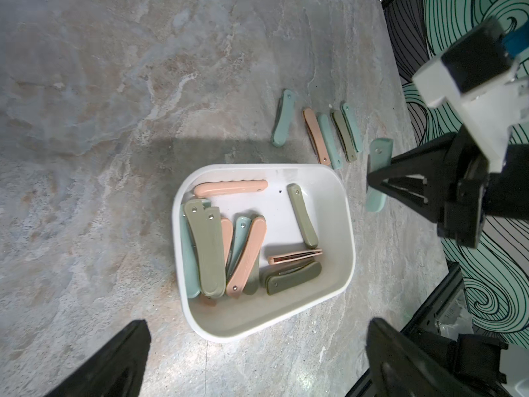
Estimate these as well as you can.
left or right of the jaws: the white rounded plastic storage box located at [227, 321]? Left
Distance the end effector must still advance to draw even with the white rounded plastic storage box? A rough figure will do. 9 centimeters
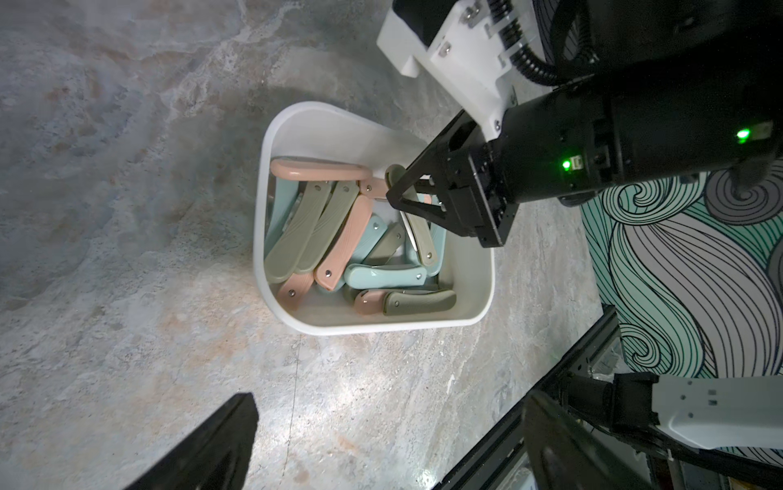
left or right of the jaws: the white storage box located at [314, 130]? Left
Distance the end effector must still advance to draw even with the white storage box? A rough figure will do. 18 centimeters
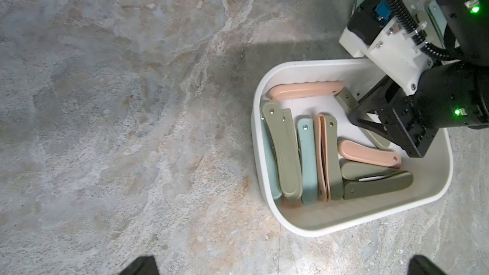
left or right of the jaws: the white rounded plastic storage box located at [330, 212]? Right
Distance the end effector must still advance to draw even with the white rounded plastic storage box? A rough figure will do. 15 centimeters
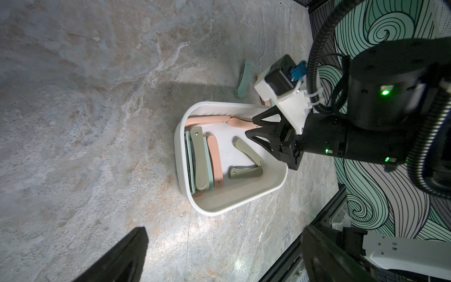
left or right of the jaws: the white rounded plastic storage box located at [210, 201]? Left
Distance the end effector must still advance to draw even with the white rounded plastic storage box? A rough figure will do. 14 centimeters
